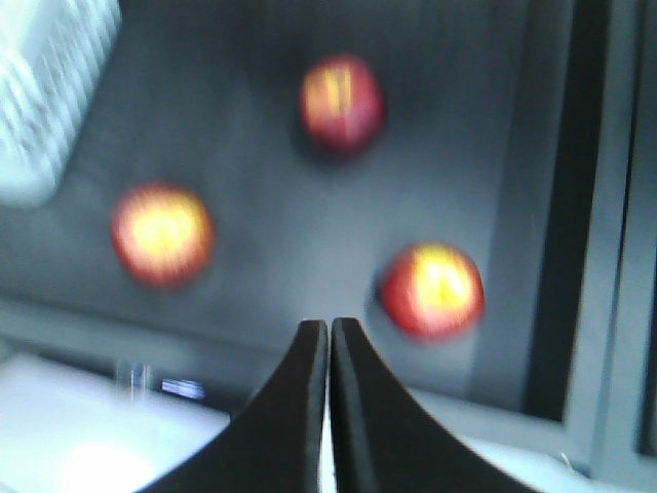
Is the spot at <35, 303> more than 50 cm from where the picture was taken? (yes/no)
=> No
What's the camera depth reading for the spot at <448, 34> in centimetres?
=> 50.2
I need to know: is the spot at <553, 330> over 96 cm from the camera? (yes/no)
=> No
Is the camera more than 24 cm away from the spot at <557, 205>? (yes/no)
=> Yes
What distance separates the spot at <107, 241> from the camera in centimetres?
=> 43.9
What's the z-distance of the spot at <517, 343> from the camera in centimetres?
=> 43.7
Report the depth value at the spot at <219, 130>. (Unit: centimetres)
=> 46.5
